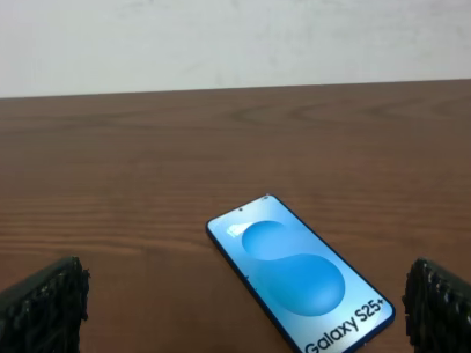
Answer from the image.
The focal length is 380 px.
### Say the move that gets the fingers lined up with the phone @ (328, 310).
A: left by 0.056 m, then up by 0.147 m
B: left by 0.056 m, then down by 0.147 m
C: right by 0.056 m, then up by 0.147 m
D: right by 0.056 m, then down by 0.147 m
D

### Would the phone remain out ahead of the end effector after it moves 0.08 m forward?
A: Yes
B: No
A

